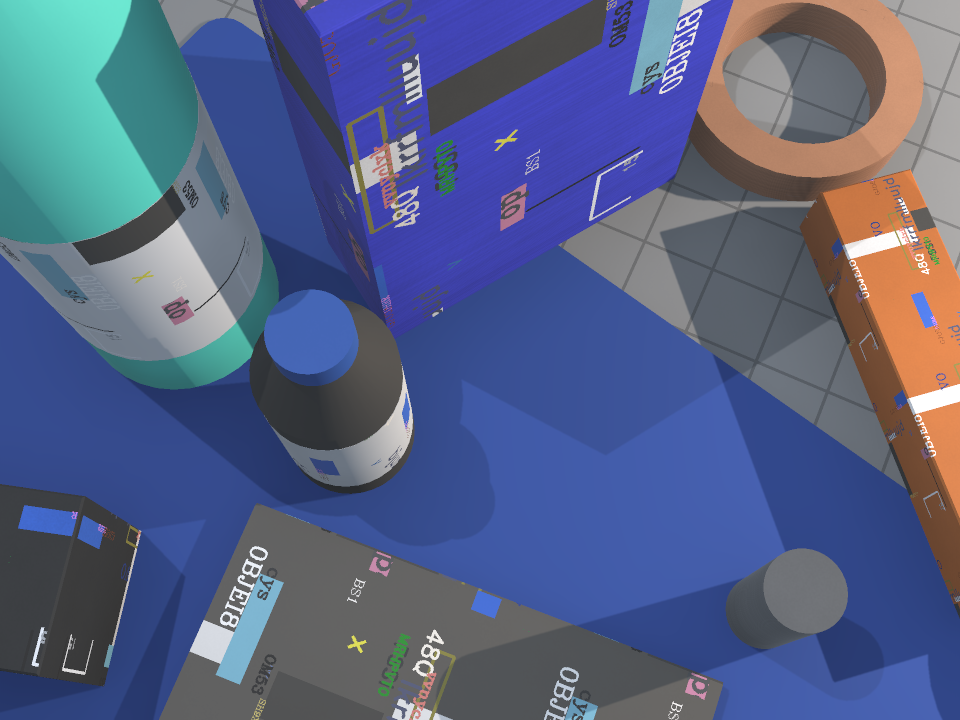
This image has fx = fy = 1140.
Straight-line distance, the cylinder at x=787, y=599 to the bottle at x=333, y=391 (centimeters)?
Answer: Roughly 17.8 cm
What's the z-distance of the surface at x=537, y=417 from the camera (centimeters)?
Answer: Roughly 50.3 cm
What depth does the camera see the bottle at x=333, y=391 at (centimeters)?
Answer: Roughly 39.3 cm
The cylinder at x=787, y=599 is how far from the camera (centimeters)?
Answer: Roughly 41.0 cm
The surface at x=349, y=331 and the surface at x=887, y=117: how much farther off is the second one (centimeters)?
Answer: Roughly 14.5 cm
Camera distance of the surface at x=840, y=567 (centimeters)?
Answer: Roughly 48.1 cm
